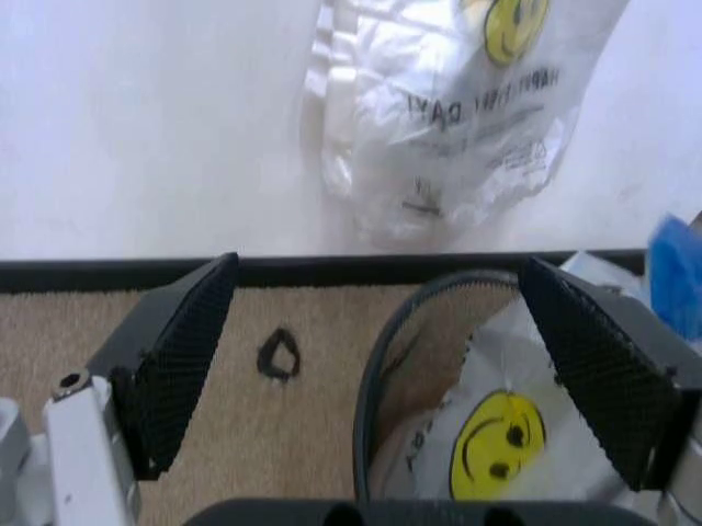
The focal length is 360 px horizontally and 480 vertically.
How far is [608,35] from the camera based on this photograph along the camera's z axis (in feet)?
1.301

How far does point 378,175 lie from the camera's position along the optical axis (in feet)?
1.173

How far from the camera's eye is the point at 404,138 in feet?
1.105

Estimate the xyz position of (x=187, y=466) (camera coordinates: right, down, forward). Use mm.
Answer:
(-201, 185, 440)

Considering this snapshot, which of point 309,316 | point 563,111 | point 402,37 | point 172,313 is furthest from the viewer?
point 309,316

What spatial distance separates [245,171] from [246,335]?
19.0 centimetres

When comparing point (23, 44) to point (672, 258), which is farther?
point (23, 44)

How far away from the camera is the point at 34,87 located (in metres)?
0.360

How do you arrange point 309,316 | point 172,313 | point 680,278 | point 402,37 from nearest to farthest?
point 172,313, point 680,278, point 402,37, point 309,316

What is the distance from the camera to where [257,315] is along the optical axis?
0.553m

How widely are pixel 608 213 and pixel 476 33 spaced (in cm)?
42.6

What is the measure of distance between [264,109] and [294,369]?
27.3 centimetres

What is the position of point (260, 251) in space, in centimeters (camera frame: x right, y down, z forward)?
(-13.3, -1.8, 53.6)

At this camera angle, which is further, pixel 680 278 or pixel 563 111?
pixel 563 111

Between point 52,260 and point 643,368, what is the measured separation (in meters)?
0.642

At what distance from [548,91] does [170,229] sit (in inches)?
19.50

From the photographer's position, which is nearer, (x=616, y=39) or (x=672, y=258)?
(x=672, y=258)

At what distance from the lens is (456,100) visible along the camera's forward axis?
0.322 m

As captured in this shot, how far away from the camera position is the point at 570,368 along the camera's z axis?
0.324 ft

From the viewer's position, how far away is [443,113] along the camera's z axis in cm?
32.5

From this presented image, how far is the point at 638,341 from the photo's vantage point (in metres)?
0.080

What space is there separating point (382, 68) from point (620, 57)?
31.0 cm

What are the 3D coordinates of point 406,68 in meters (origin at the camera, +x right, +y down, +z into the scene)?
(0.052, -0.136, 0.323)
